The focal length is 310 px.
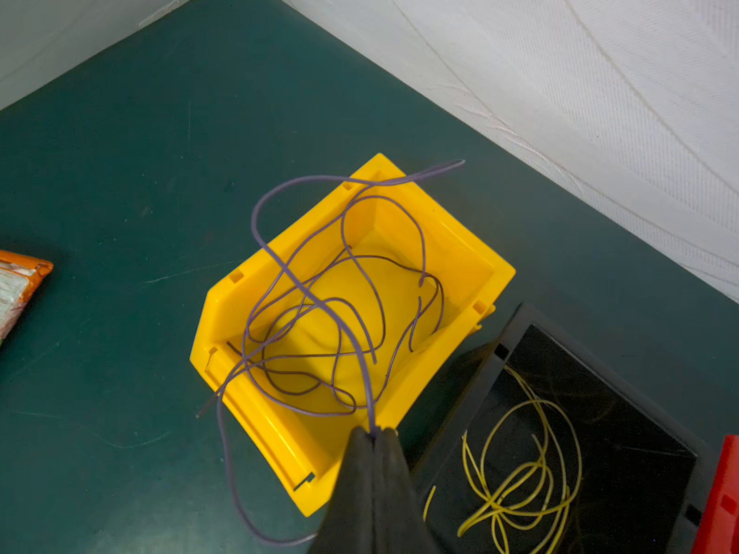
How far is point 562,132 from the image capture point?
0.327 m

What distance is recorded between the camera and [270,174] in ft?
1.009

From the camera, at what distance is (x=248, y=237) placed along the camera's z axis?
280 millimetres

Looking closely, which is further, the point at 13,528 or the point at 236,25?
the point at 236,25

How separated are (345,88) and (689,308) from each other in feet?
1.341

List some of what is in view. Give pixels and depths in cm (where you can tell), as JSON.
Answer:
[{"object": "yellow cables", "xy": [522, 480]}, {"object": "black bin", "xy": [643, 422], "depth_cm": 18.2}, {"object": "yellow bin", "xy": [470, 261], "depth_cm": 21.0}, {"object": "purple strand", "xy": [330, 311]}, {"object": "purple cables", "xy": [298, 388]}]

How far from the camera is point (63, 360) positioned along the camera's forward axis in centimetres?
23.1

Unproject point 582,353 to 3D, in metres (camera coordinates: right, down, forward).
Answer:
(0.126, 0.042, 0.186)

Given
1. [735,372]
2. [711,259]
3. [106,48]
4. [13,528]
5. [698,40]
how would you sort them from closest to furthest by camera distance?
[13,528] < [698,40] < [735,372] < [711,259] < [106,48]

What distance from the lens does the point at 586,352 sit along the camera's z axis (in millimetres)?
187

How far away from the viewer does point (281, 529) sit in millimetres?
207

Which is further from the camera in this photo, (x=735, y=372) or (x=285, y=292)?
(x=735, y=372)

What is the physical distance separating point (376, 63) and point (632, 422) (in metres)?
0.412

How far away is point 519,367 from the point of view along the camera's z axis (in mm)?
233

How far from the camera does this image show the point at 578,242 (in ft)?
1.015

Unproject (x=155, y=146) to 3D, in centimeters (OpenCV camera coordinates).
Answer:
(-21.5, -12.3, 30.8)

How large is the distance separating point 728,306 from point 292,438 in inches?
16.02

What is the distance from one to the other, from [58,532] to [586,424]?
354mm
